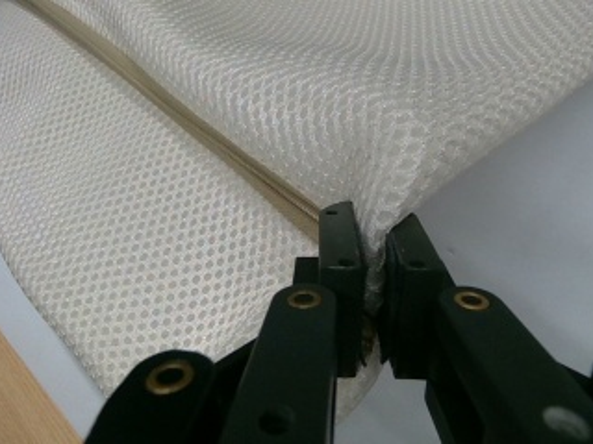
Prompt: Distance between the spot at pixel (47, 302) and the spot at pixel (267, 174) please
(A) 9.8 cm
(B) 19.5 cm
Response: A

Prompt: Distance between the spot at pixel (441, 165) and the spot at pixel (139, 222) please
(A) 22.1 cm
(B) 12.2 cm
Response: B

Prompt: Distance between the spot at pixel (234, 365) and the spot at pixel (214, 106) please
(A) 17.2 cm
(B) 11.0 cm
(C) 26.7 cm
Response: B

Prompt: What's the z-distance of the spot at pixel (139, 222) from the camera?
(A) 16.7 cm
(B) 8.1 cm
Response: A

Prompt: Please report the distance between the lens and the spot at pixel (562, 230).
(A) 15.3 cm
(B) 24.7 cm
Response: A

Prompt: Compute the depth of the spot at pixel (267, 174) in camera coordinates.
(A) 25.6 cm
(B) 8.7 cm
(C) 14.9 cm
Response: C

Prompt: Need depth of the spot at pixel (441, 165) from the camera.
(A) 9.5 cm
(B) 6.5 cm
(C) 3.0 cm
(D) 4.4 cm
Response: A

